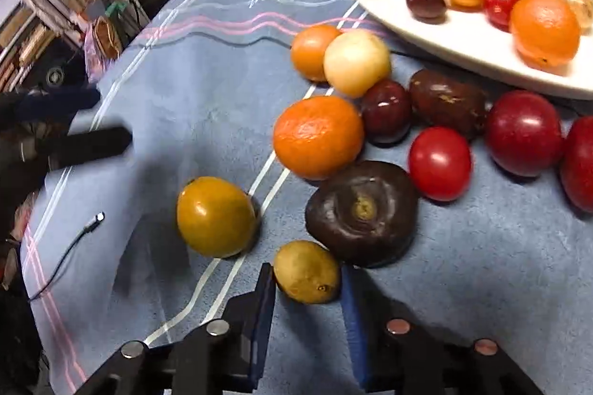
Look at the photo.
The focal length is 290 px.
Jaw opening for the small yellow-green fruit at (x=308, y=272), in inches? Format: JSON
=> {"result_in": 1.1}
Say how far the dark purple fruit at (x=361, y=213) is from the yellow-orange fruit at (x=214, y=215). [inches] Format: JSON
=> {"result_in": 2.5}
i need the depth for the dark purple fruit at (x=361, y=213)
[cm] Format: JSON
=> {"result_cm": 11.5}
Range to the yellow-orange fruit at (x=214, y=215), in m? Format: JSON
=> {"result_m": 0.126}
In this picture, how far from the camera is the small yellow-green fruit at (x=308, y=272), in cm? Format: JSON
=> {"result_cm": 11.0}
